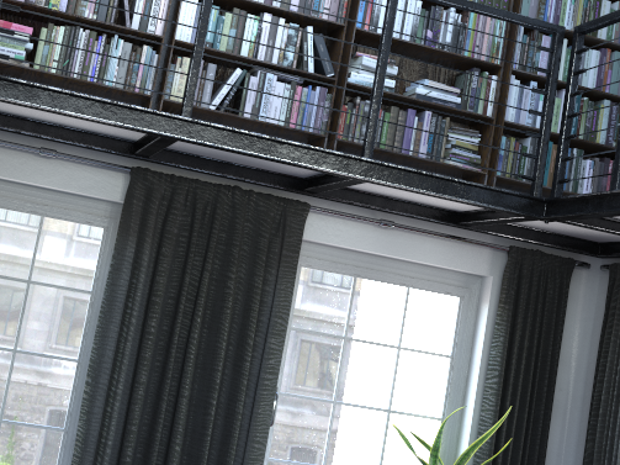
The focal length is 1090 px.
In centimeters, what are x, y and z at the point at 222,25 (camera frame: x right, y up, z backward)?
(-43, 102, -532)

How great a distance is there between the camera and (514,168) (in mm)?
5796

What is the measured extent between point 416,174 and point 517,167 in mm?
1090

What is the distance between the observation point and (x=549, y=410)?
5970mm

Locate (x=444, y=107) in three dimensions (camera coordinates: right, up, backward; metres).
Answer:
(0.70, 0.65, -5.69)

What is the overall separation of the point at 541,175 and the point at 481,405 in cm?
150

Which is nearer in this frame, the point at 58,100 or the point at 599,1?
the point at 58,100

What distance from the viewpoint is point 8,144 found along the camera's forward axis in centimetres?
516

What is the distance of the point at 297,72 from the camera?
5.44 metres

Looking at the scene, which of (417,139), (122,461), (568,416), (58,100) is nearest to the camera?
(58,100)

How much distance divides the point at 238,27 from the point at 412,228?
1.41 m

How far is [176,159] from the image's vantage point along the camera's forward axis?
17.9ft

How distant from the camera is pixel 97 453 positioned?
5231 mm

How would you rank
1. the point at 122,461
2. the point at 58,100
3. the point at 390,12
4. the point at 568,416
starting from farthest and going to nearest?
the point at 568,416
the point at 122,461
the point at 390,12
the point at 58,100

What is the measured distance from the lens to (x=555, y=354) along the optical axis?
6004 mm

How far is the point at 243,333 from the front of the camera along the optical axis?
546 centimetres

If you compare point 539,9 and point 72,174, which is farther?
point 539,9

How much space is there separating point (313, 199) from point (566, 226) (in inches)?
52.2

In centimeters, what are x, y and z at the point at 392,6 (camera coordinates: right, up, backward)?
(37, 102, -489)

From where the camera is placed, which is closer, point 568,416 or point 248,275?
point 248,275

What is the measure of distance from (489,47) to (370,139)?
1295mm

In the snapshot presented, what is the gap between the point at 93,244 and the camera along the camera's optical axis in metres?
5.50

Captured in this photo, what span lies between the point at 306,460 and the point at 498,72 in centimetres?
229
